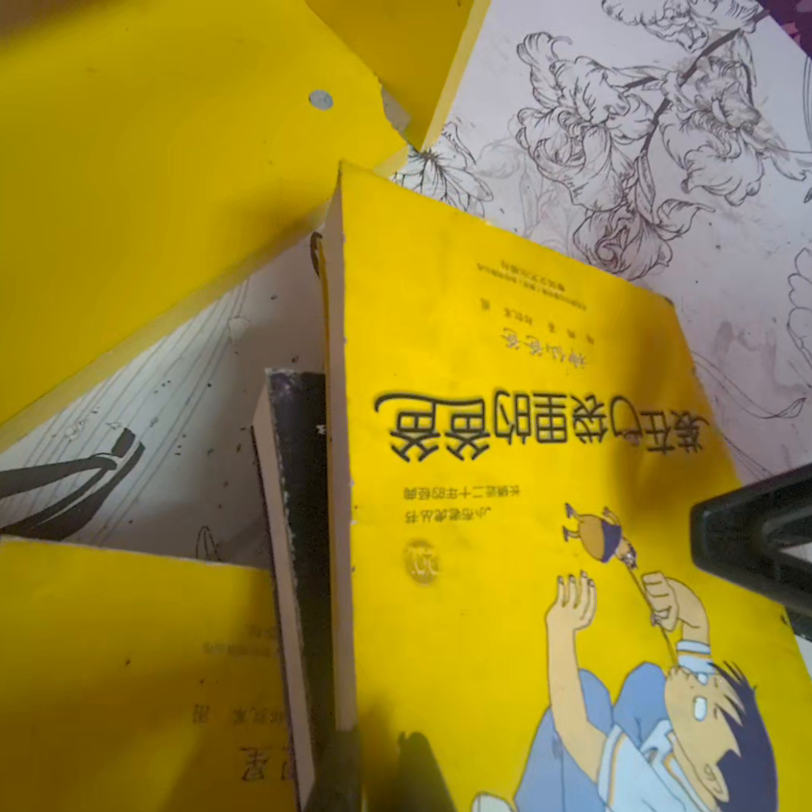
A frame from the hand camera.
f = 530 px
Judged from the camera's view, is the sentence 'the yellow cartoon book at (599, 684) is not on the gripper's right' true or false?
False.
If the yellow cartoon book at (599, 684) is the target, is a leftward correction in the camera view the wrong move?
Yes.
